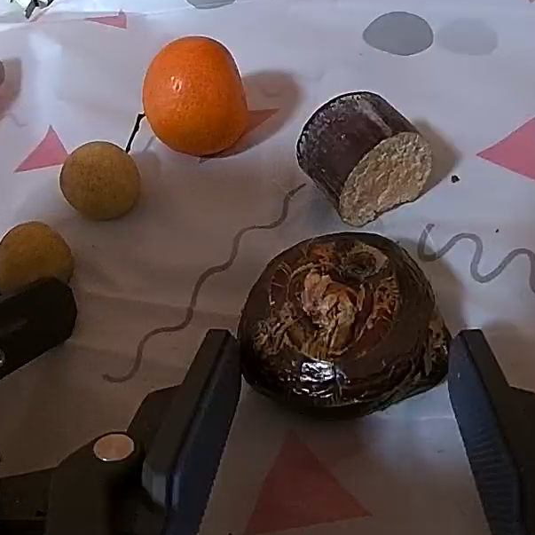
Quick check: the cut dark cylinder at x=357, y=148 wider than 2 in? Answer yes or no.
No.
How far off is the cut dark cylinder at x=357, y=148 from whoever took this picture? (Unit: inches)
Estimated at 5.8 in.
